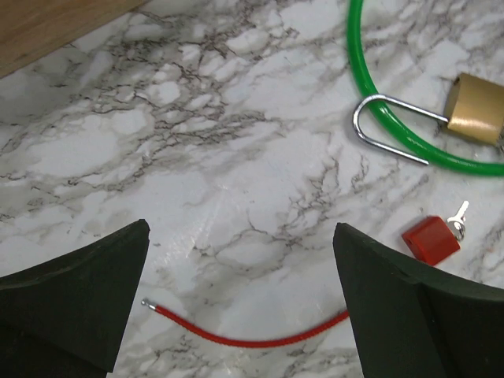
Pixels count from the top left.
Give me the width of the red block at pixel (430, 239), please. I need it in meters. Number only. 0.034
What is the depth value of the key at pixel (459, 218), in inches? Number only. 10.6
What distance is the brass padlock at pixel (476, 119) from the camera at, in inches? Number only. 10.4
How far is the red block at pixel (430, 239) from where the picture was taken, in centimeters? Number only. 24.9
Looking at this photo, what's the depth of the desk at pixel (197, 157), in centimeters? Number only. 27.8
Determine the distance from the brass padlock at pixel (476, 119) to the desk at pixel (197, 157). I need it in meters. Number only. 0.246
